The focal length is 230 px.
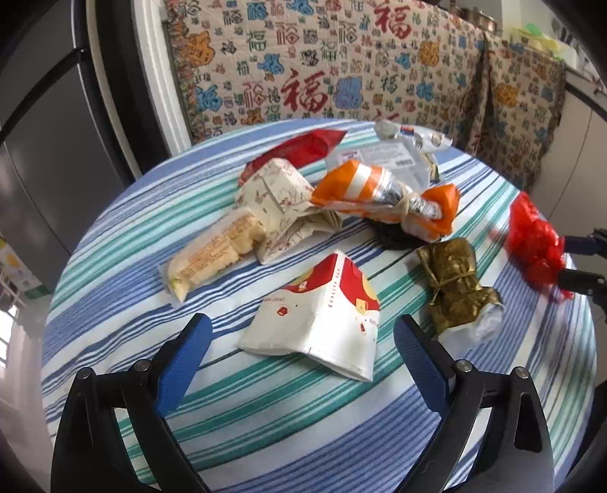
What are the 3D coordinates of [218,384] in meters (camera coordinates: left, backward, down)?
(0.049, -0.116, 0.079)

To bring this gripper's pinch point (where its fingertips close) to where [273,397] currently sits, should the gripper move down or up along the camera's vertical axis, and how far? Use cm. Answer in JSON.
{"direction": "down", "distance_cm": 4.6}

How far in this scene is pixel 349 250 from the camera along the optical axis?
178mm

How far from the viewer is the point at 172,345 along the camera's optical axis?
8.1cm

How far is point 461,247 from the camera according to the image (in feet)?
0.46

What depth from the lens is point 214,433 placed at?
9.5cm

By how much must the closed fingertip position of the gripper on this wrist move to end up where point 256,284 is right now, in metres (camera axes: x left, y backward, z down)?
(0.031, -0.032, -0.011)

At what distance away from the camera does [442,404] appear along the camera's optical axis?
0.06 meters

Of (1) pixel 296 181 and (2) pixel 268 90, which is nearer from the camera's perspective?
(1) pixel 296 181

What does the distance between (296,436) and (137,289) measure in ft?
0.54

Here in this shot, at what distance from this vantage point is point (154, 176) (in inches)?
11.23

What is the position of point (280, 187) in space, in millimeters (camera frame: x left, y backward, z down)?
(15, -171, -48)

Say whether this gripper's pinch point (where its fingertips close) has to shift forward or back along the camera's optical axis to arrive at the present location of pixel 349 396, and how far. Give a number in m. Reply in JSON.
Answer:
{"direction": "back", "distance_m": 0.022}

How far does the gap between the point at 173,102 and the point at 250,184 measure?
41.9cm

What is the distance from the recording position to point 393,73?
1.532ft

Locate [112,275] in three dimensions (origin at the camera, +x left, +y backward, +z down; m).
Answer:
(0.181, -0.171, 0.024)

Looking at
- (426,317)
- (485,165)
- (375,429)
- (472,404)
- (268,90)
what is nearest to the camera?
(472,404)

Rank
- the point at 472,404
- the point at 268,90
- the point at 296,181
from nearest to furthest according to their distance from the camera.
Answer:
the point at 472,404 < the point at 296,181 < the point at 268,90

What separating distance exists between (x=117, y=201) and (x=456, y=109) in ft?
3.18

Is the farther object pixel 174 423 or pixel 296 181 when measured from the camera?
pixel 296 181

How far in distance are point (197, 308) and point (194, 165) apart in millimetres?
229

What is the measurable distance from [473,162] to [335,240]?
11.83 inches

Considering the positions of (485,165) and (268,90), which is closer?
(485,165)

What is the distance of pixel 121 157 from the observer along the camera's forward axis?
42.0 cm

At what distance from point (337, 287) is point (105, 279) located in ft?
0.71

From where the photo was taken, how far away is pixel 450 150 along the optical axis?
30.7cm

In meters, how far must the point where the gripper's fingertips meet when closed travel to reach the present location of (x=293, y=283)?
0.02
